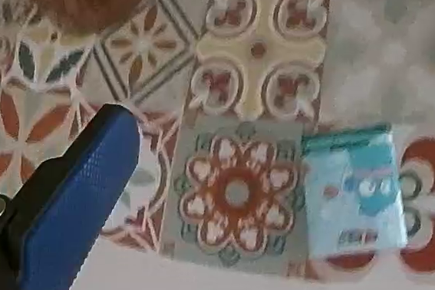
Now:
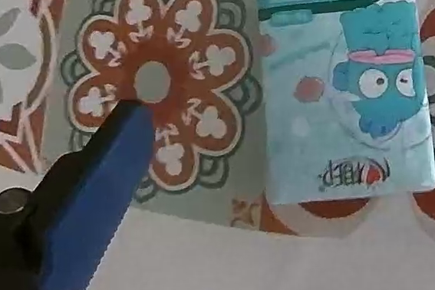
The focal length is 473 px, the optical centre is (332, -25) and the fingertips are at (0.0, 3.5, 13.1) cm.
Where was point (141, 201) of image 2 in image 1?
[230, 264]
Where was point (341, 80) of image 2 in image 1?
[348, 186]
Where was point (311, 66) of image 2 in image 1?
[331, 179]
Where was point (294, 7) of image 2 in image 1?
[320, 147]
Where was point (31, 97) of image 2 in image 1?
[152, 203]
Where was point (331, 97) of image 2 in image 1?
[343, 196]
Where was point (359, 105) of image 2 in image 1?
[359, 200]
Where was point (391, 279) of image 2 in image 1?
out of view
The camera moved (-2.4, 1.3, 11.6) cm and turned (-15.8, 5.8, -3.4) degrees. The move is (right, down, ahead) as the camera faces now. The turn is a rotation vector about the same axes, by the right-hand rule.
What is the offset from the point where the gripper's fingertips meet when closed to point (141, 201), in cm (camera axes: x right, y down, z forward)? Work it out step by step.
In image 1: (230, 264)
Lens distortion: too large to triangulate
Depth by eye ≈ 15.3 cm
Right of the camera ≈ -7.2 cm
Down from the camera ≈ 8.5 cm
Offset = (right, down, depth) - fingertips = (-7.2, 8.5, 15.3) - (0.0, 3.5, 13.1) = (-7.2, 5.0, 2.2) cm
Is that point where the fingertips would close? no
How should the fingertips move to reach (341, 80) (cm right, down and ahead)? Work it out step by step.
In image 1: (348, 186)
Lens distortion: large, but it has little effect on this depth
With the camera's turn undone = (348, 186) rotated by (15.8, -5.8, 3.4) degrees = (292, 43)
Shift in x = 292 - 341 = -49 px
Pixels from centre = 292 - 332 = -40 px
Depth = (focal length · move right - pixels from centre · move ahead) / shift = (473 · (-2.4) - (-40) · 11.6) / (-49) = (-1135.2 - (-464)) / (-49) = -671.2 / (-49) = 13.7 cm
Right of the camera = (x - centre x) · depth / focal length = (341 - 332) · 13.7 / 473 = 0.3 cm
Down from the camera = (y - centre y) · depth / focal length = (80 - (-25)) · 13.7 / 473 = 3.0 cm
Offset = (right, down, depth) - fingertips = (0.3, 3.0, 13.7) - (0.0, 3.5, 13.1) = (0.3, -0.5, 0.6) cm
Is that point where the fingertips would close? maybe
